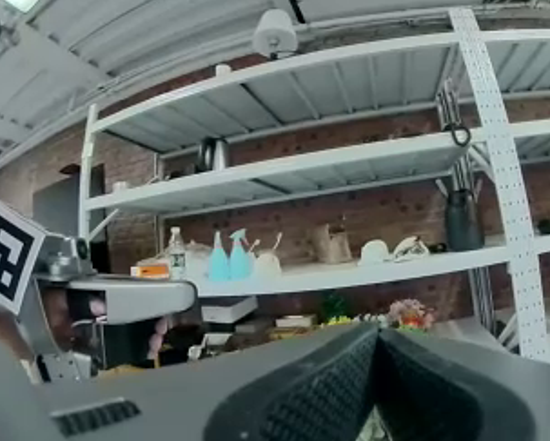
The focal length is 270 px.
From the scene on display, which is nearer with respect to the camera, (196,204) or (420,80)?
(420,80)

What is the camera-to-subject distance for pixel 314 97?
4.325ft

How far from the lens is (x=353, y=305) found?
149.4 centimetres

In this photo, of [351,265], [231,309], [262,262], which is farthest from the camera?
[231,309]

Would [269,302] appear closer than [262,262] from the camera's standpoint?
No

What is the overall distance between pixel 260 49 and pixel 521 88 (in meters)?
1.48

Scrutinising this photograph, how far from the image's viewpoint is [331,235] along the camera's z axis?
1.19 m

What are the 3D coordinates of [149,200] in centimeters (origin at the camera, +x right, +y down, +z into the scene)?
(-60.1, -8.6, 137.1)

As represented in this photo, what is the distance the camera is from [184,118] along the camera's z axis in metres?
1.52

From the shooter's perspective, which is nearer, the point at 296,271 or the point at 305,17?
the point at 296,271

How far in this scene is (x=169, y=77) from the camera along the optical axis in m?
2.17

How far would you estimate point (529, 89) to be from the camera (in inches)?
40.11

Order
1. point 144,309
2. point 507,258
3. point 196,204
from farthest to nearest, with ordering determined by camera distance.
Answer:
point 196,204, point 507,258, point 144,309

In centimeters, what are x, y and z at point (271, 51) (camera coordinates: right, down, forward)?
(-6.5, -80.1, 123.2)

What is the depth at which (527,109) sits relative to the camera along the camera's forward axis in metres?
1.08

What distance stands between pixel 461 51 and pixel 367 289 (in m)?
1.27

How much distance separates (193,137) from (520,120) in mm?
2038

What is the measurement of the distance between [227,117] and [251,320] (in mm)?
1113

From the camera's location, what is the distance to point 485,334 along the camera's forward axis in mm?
923

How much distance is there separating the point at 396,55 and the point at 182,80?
1.77 meters

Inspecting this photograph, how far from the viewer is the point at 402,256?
2.790 feet

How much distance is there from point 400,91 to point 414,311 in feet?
3.59

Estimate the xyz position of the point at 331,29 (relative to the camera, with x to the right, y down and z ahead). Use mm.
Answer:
(278, -1225, 1528)
